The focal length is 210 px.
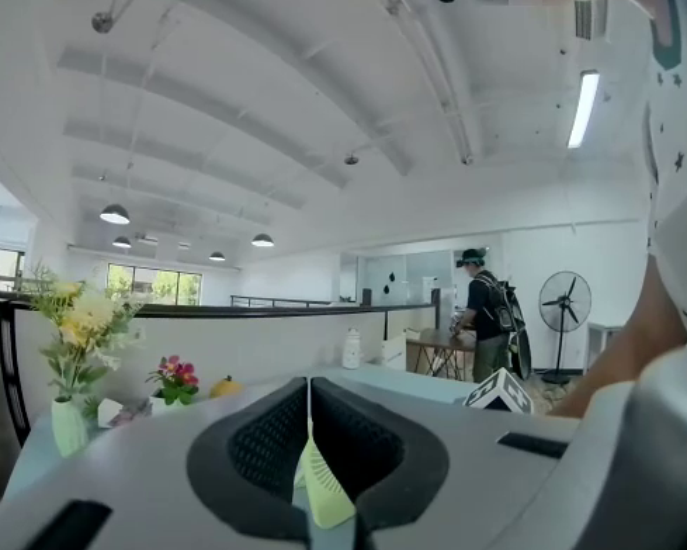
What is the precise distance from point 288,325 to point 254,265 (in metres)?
5.448

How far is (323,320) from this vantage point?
967 millimetres

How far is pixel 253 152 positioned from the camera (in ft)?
10.942

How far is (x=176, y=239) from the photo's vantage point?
4.543 m

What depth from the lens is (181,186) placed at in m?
3.689

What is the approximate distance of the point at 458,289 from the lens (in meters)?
4.898

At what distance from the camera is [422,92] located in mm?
2169

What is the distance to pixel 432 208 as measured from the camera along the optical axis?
377.9cm

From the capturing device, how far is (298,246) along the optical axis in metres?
5.489

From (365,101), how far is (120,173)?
4.869 metres

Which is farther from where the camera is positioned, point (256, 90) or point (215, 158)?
point (215, 158)

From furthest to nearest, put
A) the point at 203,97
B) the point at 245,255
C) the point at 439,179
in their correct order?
the point at 245,255 → the point at 439,179 → the point at 203,97

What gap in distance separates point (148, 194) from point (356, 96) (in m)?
4.625

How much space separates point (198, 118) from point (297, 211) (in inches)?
139.72

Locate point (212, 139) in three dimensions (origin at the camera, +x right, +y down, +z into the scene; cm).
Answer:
(-214.0, -234.9, 279.9)

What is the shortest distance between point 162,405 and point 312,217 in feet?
17.627

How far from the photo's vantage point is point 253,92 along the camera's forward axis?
211.1cm

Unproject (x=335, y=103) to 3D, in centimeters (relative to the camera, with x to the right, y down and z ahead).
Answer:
(-2.8, -210.7, 219.3)

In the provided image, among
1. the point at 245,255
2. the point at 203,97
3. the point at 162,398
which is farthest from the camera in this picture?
the point at 245,255

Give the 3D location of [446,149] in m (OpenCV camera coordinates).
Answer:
(1.786, -2.073, 3.189)

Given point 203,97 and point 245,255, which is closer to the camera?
point 203,97

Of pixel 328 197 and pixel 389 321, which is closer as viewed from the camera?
pixel 389 321

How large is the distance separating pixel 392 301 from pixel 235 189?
15.596 feet
